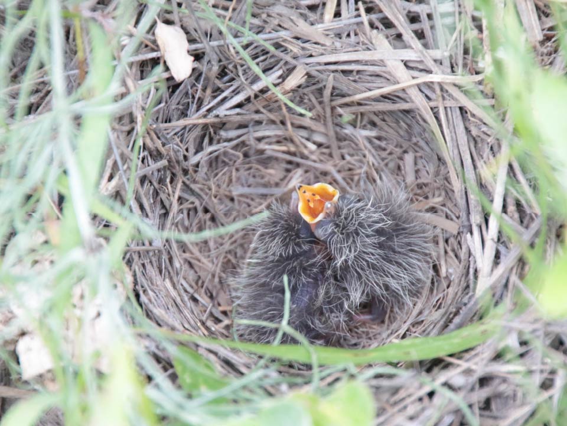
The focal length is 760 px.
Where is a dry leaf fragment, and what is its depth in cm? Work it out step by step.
Position in the image: (174, 49)
Endpoints: (157, 19), (185, 78)
Span in the image = √((185 − 157)² + (78 − 19)²) = 65 px
Physical span ≈ 1.6 cm
Distance = focal length × physical span / span in the image = 760 × 1.6 / 65 = 18.7 cm
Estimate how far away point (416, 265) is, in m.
0.20
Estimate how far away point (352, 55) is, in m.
0.20
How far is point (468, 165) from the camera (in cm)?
18.5
